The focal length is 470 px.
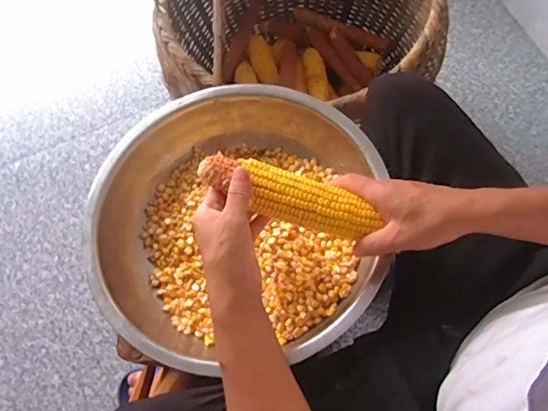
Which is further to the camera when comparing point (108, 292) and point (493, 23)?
point (493, 23)

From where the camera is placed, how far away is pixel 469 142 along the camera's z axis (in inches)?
23.22

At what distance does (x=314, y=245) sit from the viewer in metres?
0.587

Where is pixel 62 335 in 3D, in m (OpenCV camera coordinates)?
(-0.430, 0.263, 0.954)

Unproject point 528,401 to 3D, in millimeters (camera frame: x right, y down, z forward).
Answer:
(169, 130, 311)

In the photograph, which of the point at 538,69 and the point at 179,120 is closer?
the point at 179,120

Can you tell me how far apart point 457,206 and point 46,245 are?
0.884 meters

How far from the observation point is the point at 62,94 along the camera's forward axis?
1142 mm

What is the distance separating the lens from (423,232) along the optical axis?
0.446 metres

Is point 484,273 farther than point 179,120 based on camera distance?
No

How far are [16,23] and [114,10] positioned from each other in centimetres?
27.4

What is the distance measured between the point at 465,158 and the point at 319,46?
1.811ft

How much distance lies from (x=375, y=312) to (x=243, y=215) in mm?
580

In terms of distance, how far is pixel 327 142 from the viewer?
2.056 feet

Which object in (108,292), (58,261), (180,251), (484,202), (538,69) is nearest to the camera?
(484,202)

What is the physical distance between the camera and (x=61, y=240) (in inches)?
40.24

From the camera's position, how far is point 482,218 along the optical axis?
1.415 feet

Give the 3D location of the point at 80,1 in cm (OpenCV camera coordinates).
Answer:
(-52.1, -55.0, 126.6)

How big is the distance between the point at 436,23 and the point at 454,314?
1.499 ft

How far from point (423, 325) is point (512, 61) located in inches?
33.65

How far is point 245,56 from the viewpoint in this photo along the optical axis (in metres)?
1.054

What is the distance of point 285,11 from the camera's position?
1.071 m

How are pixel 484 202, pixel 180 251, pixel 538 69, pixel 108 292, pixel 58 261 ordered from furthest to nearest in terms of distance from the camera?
pixel 538 69 > pixel 58 261 > pixel 180 251 > pixel 108 292 > pixel 484 202
